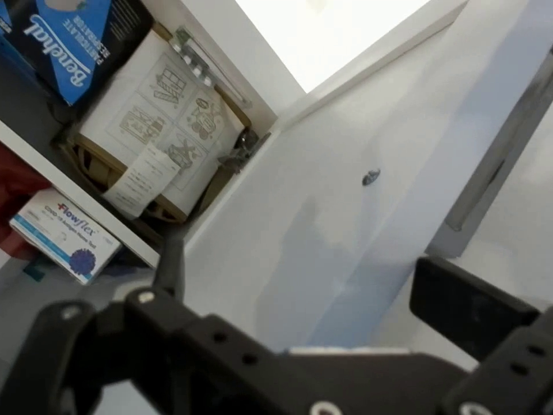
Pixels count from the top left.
What would you say the width of the Flowflex box at (67, 234) is? Round it. Tell me briefly. -> In reality, the Flowflex box at (67, 234) is 0.07 m wide.
Along its longest axis, how long is the Flowflex box at (67, 234)? Round it. Answer in a sentence. -> End to end, the Flowflex box at (67, 234) spans about 0.12 m.
Checking: how far is the package at (173, 116) from the blue-and-black Benehal box at (69, 40)? Round it. Answer in a sentence. -> The real-world distance between the package and the blue-and-black Benehal box at (69, 40) is approximately 0.15 m.
What depth does the camera see the Flowflex box at (67, 234) at? Round it. Answer in a sentence. -> Relative to the camera, the Flowflex box at (67, 234) sits at a depth of 0.50 m.
